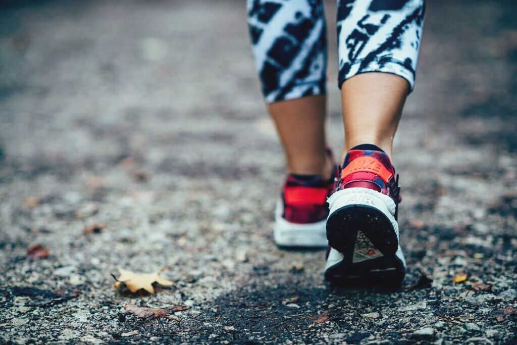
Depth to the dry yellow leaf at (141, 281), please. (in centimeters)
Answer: 96.7
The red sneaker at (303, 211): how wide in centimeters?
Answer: 7.3
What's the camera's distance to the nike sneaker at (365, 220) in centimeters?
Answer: 81.4
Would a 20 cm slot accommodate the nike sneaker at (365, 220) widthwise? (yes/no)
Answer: Yes.
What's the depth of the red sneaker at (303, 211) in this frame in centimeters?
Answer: 107.1
